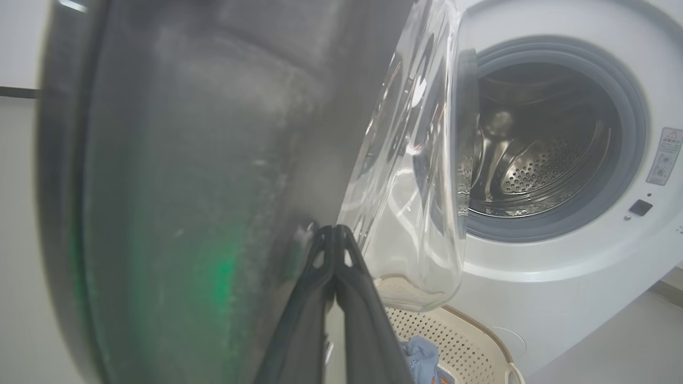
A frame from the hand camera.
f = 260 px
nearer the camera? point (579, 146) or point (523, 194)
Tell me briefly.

Looks like point (579, 146).

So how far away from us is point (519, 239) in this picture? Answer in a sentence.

It's about 45.7 cm away.

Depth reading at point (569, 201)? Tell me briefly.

Close to 40.7 cm.

